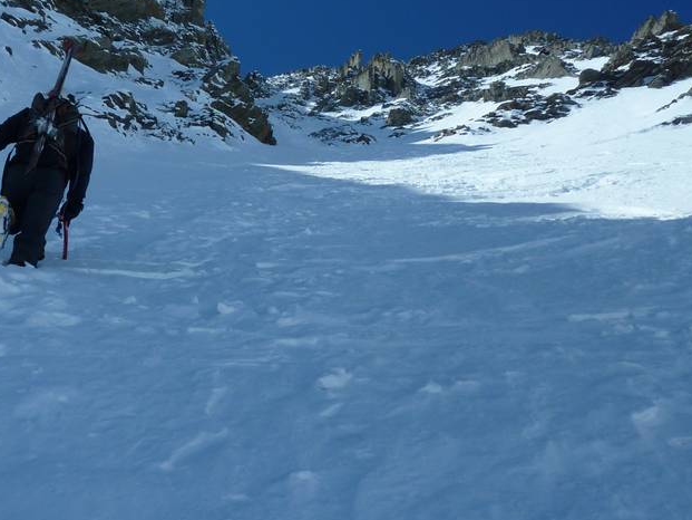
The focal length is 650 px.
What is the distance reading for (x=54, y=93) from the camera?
6221 mm

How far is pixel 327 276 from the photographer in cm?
612

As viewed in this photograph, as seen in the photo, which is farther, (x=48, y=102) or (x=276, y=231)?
(x=276, y=231)

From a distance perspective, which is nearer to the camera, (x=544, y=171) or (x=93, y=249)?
(x=93, y=249)

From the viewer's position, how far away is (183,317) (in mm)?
4675

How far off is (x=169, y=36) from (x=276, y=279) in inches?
2002

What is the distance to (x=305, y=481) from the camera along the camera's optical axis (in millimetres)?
2529

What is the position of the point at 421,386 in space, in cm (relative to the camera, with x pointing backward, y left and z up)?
(-345, -37, -64)

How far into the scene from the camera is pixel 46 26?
116 ft

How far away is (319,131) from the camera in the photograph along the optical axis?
2962 inches

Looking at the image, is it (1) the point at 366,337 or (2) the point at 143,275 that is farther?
(2) the point at 143,275

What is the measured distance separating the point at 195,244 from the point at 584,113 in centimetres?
5286

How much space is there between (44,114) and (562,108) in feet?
202

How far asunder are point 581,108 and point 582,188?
52.3 metres

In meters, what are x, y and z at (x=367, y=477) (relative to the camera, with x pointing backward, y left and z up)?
(-2.57, -0.07, -0.83)

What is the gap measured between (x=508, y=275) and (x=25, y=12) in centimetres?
3798

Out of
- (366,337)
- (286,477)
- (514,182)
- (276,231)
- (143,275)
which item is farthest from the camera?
(514,182)

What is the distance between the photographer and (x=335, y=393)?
3377mm

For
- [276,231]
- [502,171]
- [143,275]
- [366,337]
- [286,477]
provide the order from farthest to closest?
[502,171], [276,231], [143,275], [366,337], [286,477]

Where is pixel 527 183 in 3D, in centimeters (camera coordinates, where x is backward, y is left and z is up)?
(-1413, -369, 161)

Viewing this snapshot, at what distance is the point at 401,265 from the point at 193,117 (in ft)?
111

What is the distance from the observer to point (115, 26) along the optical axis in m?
46.3

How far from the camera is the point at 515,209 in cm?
1031
